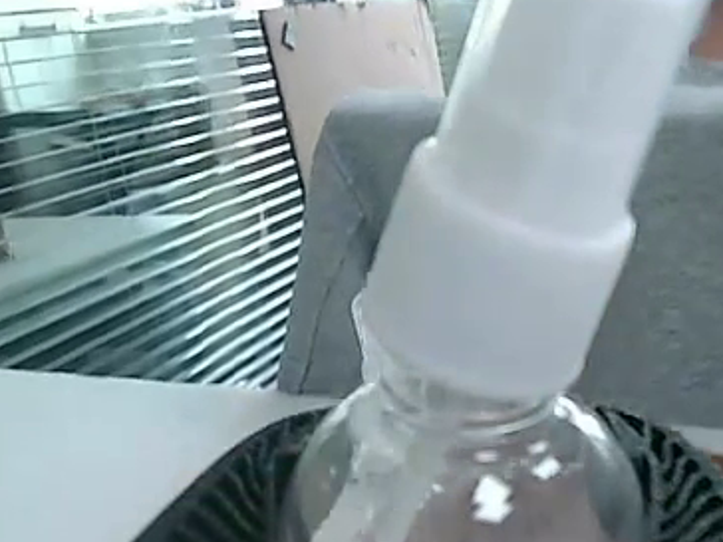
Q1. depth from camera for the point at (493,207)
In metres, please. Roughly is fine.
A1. About 0.08 m.

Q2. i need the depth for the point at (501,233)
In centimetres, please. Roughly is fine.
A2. About 8 cm.

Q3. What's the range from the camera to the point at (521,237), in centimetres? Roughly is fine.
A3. About 8 cm.

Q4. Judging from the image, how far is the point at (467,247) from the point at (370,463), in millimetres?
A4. About 31 mm.

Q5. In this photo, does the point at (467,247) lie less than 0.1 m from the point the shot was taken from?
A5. Yep.

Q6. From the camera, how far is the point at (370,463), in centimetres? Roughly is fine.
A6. About 10 cm.

